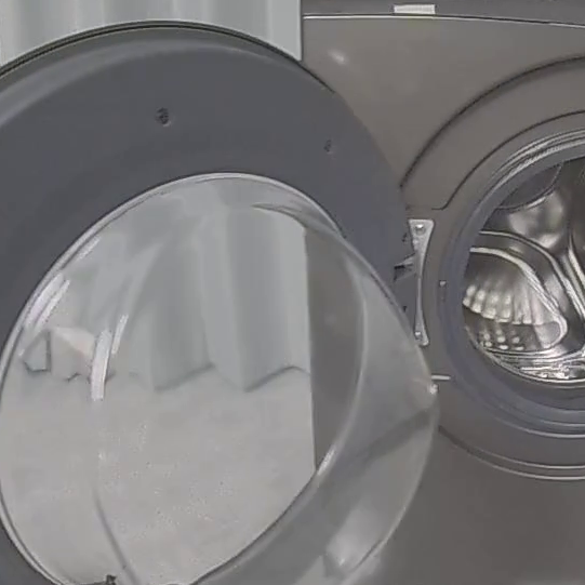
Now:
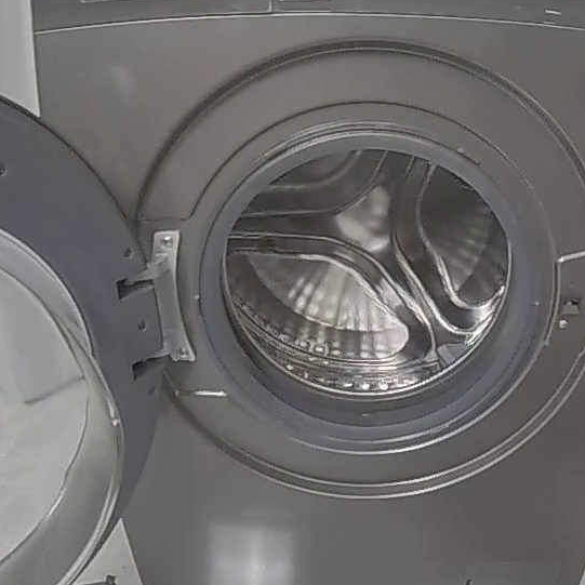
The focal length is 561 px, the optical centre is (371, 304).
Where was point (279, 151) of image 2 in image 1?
[540, 150]
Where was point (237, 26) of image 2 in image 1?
[514, 30]
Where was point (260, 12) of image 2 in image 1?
[536, 19]
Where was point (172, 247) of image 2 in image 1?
[424, 234]
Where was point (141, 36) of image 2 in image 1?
[419, 30]
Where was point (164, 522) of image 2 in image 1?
hidden
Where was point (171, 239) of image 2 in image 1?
[424, 227]
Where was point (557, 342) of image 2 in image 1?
out of view
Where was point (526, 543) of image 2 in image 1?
out of view
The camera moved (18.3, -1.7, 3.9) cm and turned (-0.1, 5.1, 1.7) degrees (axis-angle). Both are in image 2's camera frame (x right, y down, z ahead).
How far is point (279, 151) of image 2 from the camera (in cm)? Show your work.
Same point in image 1: (540, 150)
Lens distortion: too large to triangulate
Depth ≈ 46.1 cm
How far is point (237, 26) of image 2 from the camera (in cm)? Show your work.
Same point in image 1: (514, 30)
Lens distortion: too large to triangulate
Depth ≈ 41.4 cm
